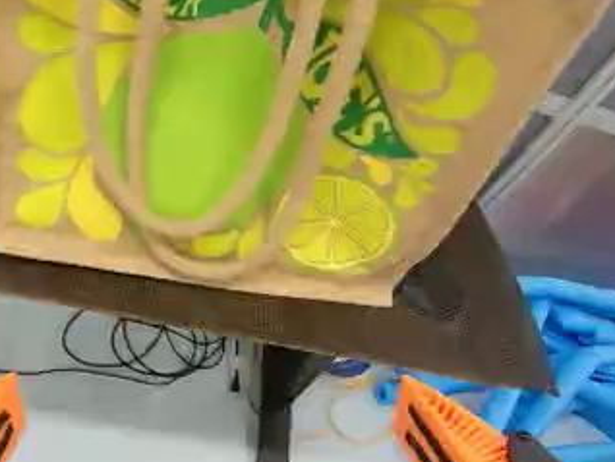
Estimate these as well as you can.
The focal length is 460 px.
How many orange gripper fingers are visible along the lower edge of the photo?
Two
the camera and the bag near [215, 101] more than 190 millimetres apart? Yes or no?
yes
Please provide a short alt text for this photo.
A brown paper bag printed with green and yellow fruit rests on a dark table above a light floor with coiled black cable and blue tubes.
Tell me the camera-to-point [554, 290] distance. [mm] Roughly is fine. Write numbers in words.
one thousand three hundred nineteen millimetres
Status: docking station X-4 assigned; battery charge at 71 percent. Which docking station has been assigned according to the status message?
Docking station X-4
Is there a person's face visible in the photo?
No, there is not.
